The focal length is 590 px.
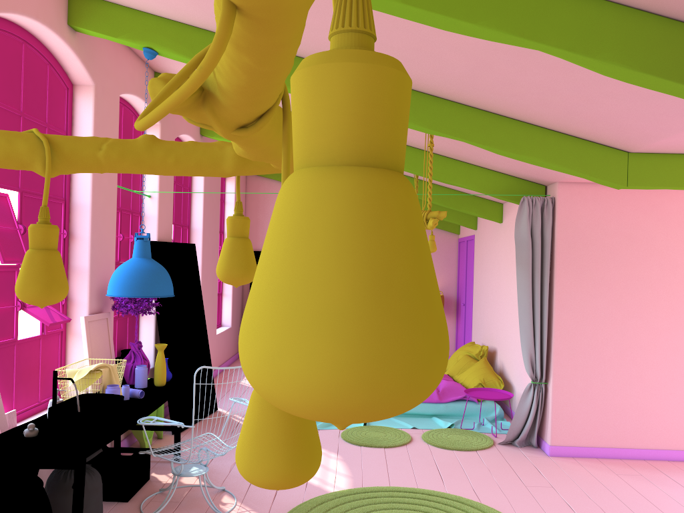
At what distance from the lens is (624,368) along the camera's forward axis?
631cm

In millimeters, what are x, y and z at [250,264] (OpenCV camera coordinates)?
(-223, 2, 1447)

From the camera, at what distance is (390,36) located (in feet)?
12.3

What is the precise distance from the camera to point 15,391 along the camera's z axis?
4529 mm

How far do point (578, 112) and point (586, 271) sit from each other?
266 centimetres

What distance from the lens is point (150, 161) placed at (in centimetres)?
132

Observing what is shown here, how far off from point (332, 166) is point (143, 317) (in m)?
7.22

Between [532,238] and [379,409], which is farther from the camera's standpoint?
[532,238]

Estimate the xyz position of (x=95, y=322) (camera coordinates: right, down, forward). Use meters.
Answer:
(-2.21, 0.53, 5.31)

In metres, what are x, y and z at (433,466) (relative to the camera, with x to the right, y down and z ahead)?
(0.92, 2.03, 5.90)

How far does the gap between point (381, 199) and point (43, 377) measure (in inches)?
213

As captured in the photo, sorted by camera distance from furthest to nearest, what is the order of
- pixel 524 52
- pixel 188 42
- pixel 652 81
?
1. pixel 188 42
2. pixel 524 52
3. pixel 652 81

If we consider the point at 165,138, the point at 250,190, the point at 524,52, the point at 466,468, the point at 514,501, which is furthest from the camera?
the point at 250,190

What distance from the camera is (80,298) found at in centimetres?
527

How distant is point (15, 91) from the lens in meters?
4.43

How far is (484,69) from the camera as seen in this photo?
3.85 metres

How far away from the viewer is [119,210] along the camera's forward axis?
6.41 metres

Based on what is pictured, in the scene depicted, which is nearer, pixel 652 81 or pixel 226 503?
pixel 652 81

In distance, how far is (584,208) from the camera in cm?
632

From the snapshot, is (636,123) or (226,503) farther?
(226,503)

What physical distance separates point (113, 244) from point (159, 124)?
1.95 m

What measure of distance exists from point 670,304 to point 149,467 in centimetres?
550

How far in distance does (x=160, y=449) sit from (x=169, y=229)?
133 inches
